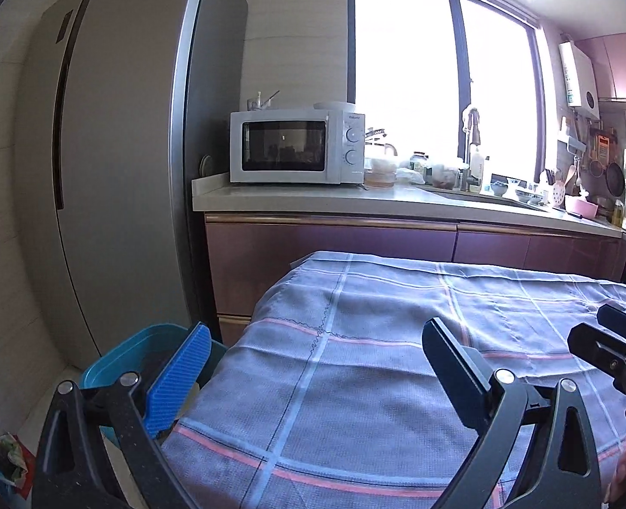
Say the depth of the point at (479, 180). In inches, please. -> 42.7 in
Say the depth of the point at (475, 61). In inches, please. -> 41.0 in
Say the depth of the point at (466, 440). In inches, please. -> 5.5 in
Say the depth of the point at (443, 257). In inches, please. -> 28.0 in
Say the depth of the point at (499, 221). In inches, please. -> 26.7 in
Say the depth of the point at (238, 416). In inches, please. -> 6.7 in
